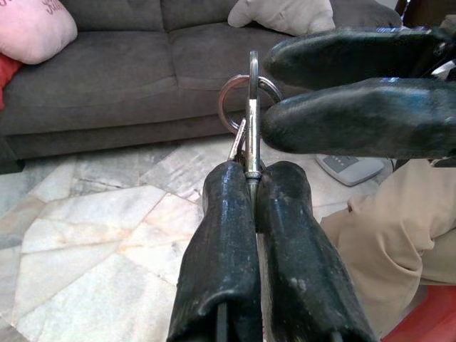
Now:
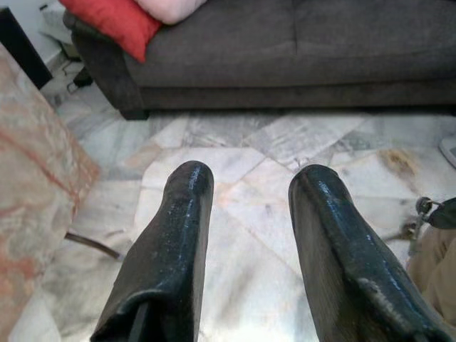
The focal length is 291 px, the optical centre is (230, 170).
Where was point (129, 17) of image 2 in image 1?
out of view
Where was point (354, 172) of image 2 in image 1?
hidden
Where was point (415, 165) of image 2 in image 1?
hidden
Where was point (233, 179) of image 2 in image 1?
[134, 222]
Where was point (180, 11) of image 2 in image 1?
[44, 50]
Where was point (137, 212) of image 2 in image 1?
[19, 286]
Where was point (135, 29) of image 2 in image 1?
out of view
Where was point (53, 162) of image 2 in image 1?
out of view
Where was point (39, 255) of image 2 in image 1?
out of view
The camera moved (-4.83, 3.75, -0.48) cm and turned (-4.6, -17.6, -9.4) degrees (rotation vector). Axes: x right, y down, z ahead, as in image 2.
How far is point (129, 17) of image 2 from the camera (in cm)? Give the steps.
Match in image 1: out of view, so can't triangulate
Depth ≈ 109.4 cm
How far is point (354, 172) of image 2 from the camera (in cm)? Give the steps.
Match in image 1: hidden, so can't triangulate
Depth ≈ 113.8 cm
